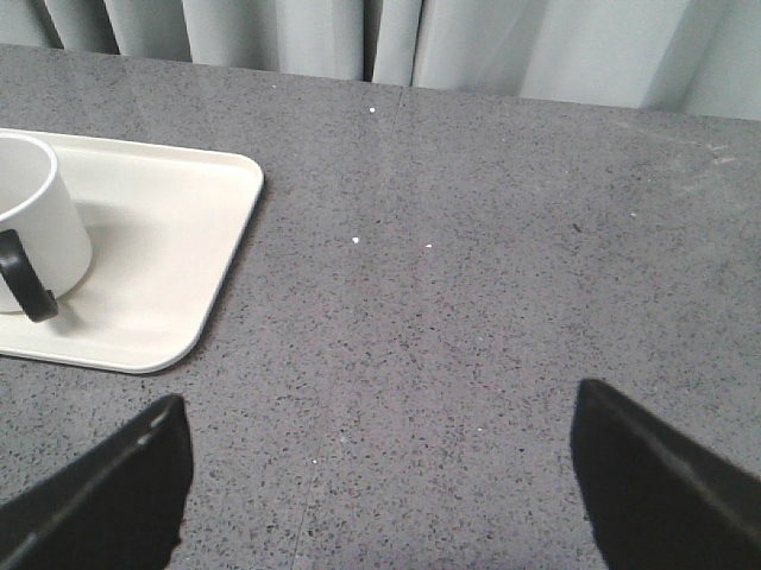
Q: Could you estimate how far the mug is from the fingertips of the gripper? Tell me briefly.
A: The Euclidean distance from the gripper fingertips to the mug is 34.0cm.
